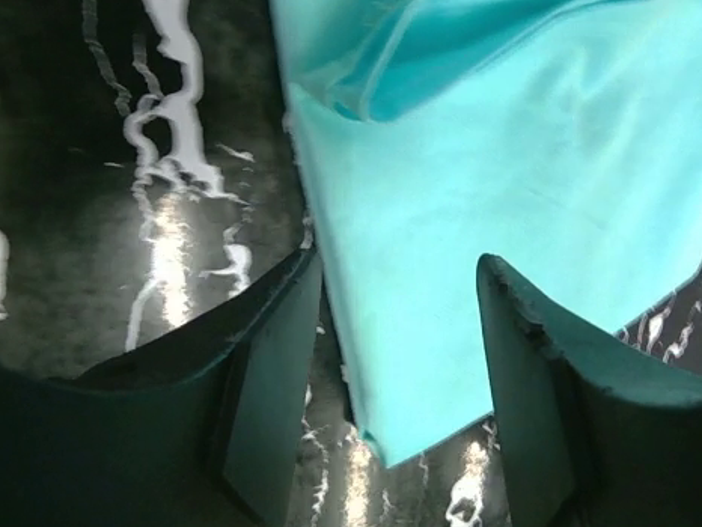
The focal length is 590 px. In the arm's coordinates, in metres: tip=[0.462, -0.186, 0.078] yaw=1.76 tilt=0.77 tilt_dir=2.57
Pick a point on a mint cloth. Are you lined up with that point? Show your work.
Mint cloth: at (521, 12)
Going straight down, the gripper lands at: (308, 206)
Error right in the image ≈ 0.069 m
Error up in the image ≈ 0.061 m
Image right, in the arm's axes = (cos(yaw), sin(yaw)) = (cos(1.76), sin(1.76)) = (-0.188, 0.982)
Image up, in the arm's axes = (-sin(yaw), cos(yaw)) = (-0.982, -0.188)
Move = error right × image right + error up × image up = 0.069 × (-0.188, 0.982) + 0.061 × (-0.982, -0.188) = (-0.073, 0.056) m
Goal = tip + move = (0.462, -0.186) + (-0.073, 0.056) = (0.389, -0.130) m
Length of the move = √((-0.073)² + 0.056²) = 0.092 m
Lined up (within 0.02 m)? 0.092 ≥ 0.02, so no
